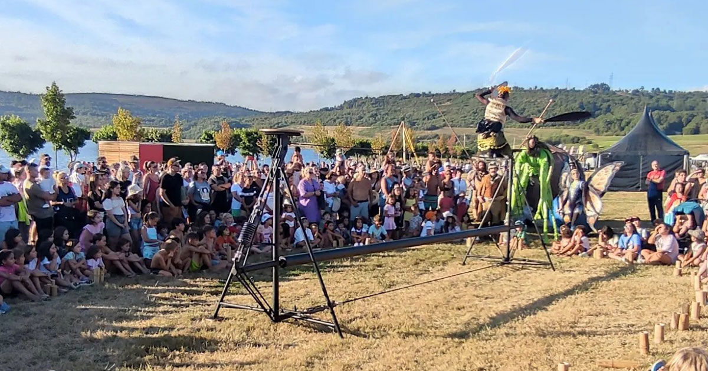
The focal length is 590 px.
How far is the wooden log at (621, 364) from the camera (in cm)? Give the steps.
Edge pixels: (596, 364), (640, 364)
True span: about 32.8 cm
Span in the image = 640 - 596 = 44 px
Distance = focal length * true span / span in the image = 590 * 32.8 / 44 = 439.8 cm
